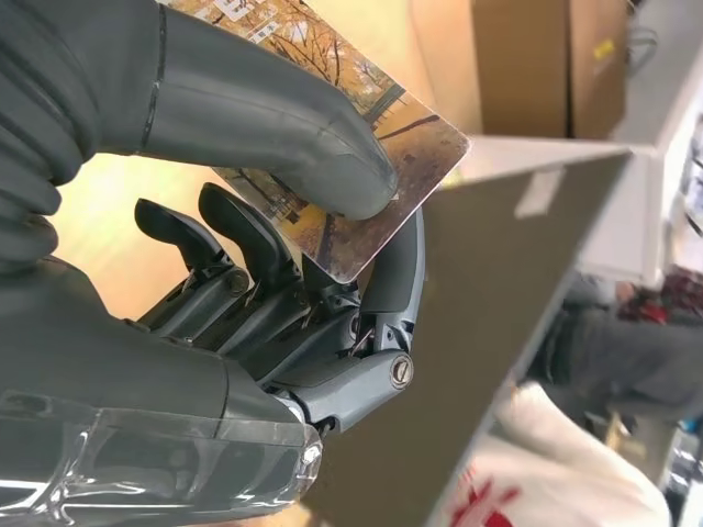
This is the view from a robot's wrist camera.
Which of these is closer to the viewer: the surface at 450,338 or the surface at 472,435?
The surface at 472,435.
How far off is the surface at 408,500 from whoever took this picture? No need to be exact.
0.26 m.
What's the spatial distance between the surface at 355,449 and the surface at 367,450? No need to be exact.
0.01 m.
